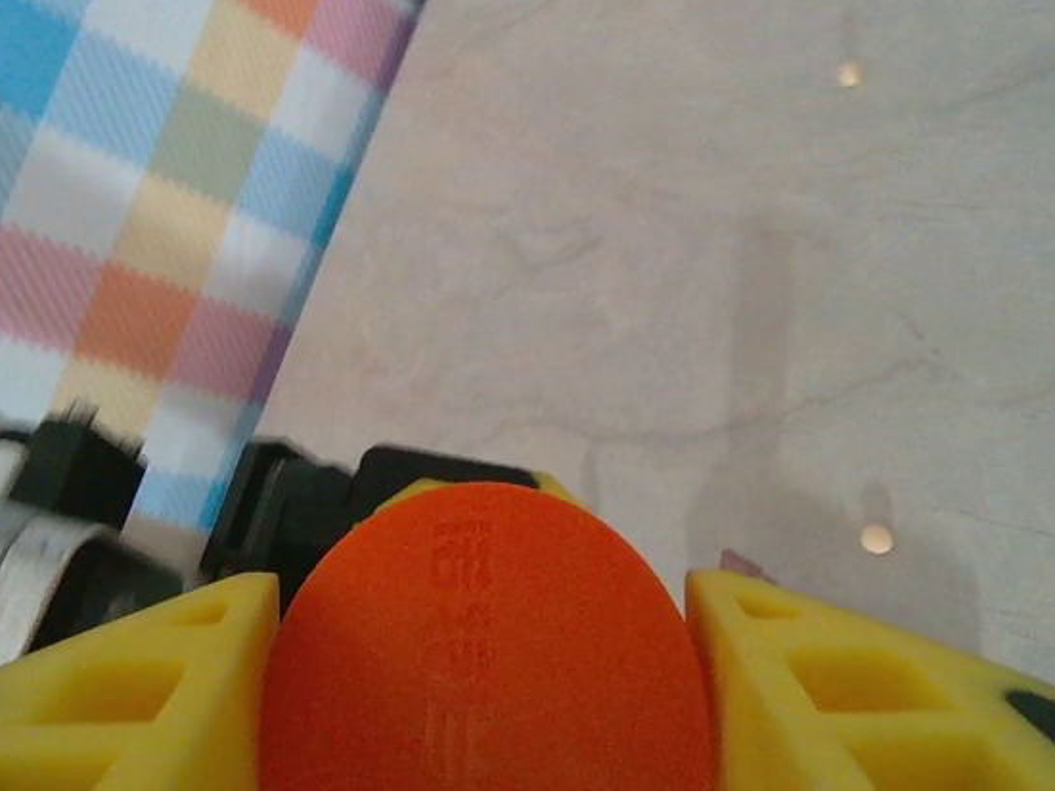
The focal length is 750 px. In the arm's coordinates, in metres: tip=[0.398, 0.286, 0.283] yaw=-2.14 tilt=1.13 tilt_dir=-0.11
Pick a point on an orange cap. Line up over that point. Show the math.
Orange cap: at (483, 638)
Where the gripper would land: (472, 617)
Gap right in the picture ≈ 0.011 m
Gap up in the picture ≈ -0.005 m
Picture right, in the arm's axes = (cos(yaw), sin(yaw)) = (cos(-2.14), sin(-2.14)) = (-0.539, -0.842)
Picture up, in the arm's axes = (-sin(yaw), cos(yaw)) = (0.842, -0.539)
Move = gap right × picture right + gap up × picture up = 0.011 × (-0.539, -0.842) + (-0.005) × (0.842, -0.539) = (-0.010, -0.007) m
New position = tip + move = (0.398, 0.286) + (-0.010, -0.007) = (0.388, 0.279) m
Distance to move = √((-0.010)² + (-0.007)²) = 0.012 m
Lined up before the move (within 0.02 m)? 0.012 < 0.02, so yes
